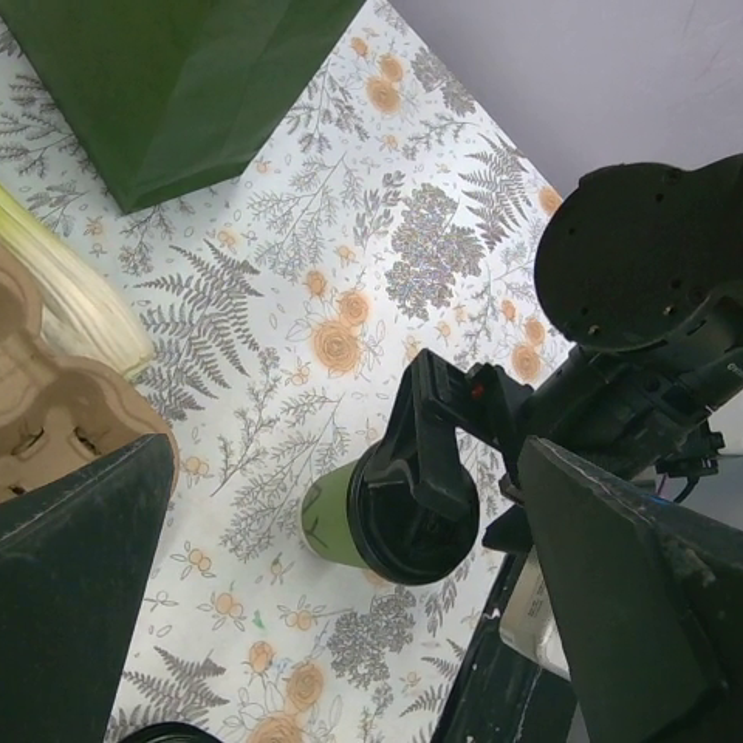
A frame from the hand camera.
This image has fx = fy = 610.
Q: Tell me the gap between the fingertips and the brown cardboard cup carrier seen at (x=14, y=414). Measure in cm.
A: 23.1
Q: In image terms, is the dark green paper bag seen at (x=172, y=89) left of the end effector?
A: Yes
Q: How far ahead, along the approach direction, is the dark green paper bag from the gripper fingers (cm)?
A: 23.3
